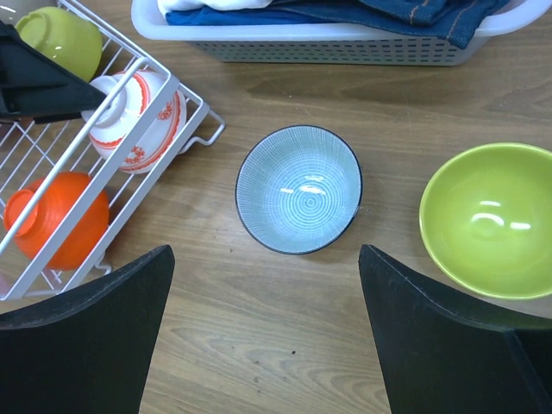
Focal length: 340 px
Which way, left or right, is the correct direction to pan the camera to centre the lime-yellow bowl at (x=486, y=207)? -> Right
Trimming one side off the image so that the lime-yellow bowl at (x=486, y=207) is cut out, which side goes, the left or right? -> Right
